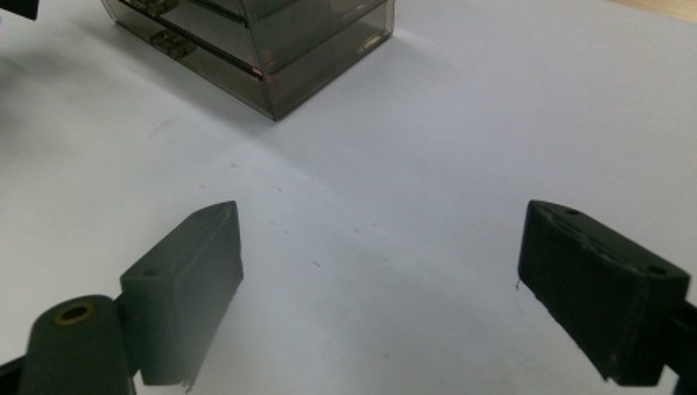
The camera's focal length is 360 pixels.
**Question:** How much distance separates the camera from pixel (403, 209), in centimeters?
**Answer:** About 19.5 centimeters from the camera.

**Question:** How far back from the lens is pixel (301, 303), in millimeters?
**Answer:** Depth: 170 millimeters.

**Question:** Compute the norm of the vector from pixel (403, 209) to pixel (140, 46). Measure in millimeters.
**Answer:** I get 275 millimeters.

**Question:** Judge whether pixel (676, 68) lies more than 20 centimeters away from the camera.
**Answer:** yep

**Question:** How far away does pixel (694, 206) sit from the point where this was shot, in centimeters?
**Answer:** It's about 18.6 centimeters away.

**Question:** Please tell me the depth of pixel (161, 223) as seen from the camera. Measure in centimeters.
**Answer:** Estimated at 20.1 centimeters.

